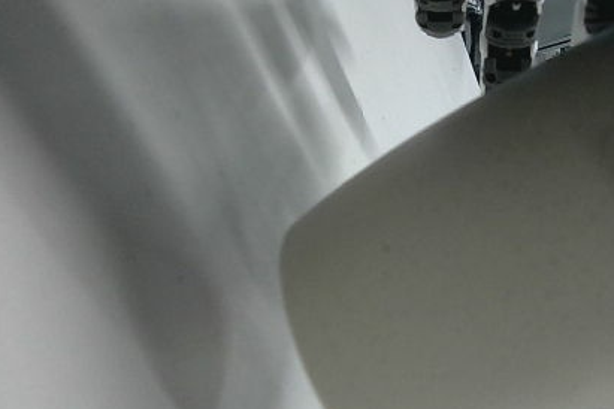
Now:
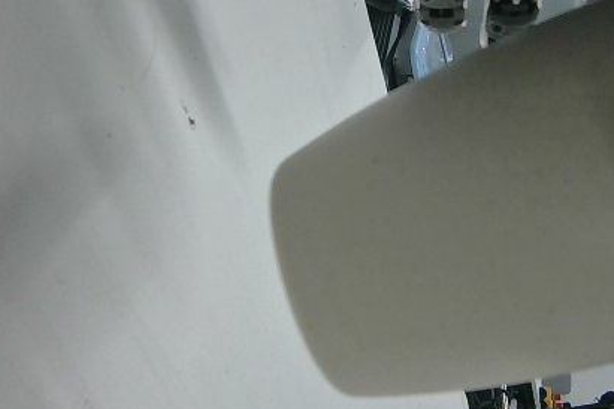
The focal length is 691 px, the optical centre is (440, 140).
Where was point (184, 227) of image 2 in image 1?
hidden
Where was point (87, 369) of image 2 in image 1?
out of view
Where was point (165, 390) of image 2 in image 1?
out of view
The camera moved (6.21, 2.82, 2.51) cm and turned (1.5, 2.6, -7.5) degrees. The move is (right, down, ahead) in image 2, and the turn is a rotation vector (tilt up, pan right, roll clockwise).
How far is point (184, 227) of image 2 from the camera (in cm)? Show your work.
Same point in image 1: hidden, so can't triangulate
Estimated depth ≈ 26.2 cm
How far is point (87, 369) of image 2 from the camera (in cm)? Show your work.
Same point in image 1: out of view, so can't triangulate
Estimated depth ≈ 20.1 cm
